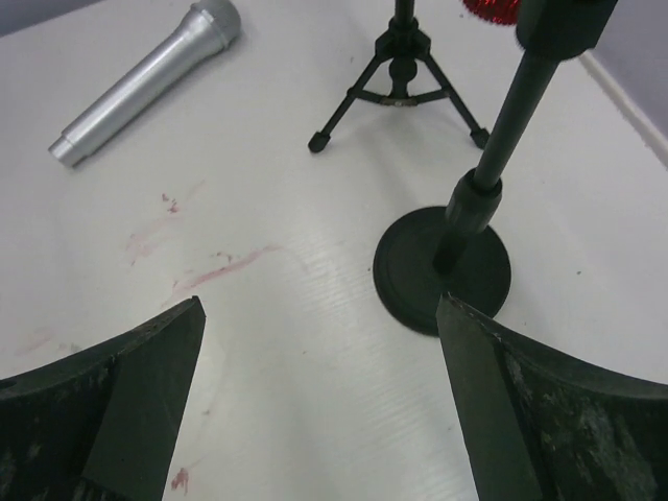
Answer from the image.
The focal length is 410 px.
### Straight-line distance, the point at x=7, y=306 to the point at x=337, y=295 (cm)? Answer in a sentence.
The segment joining the point at x=7, y=306 and the point at x=337, y=295 has a length of 30 centimeters.

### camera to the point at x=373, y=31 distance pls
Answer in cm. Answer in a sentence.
The point at x=373, y=31 appears at a camera distance of 43 centimeters.

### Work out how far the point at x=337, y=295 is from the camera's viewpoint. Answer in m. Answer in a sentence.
The point at x=337, y=295 has a depth from the camera of 0.34 meters.

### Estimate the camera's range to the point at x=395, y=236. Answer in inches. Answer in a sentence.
The point at x=395, y=236 has a depth from the camera of 13 inches.

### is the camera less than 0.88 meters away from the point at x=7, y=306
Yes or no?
Yes

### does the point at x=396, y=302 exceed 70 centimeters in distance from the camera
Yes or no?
No

